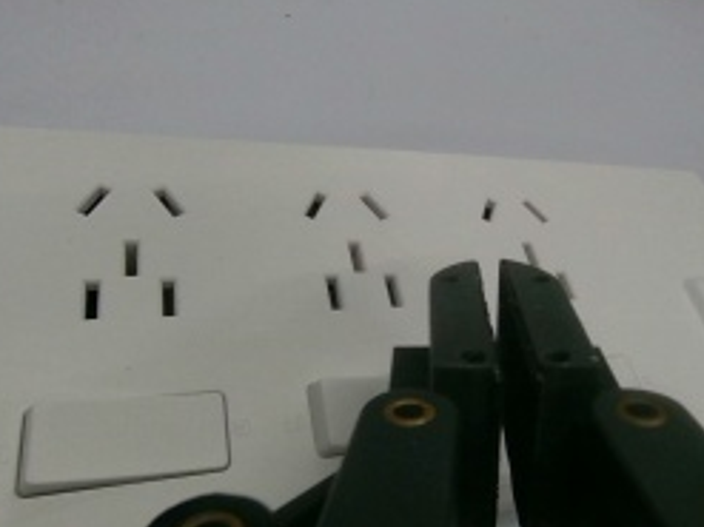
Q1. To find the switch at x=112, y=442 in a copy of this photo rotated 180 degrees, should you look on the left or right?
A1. Right

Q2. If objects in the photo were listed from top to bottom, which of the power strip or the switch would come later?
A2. The switch

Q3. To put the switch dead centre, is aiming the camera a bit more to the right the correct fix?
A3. No

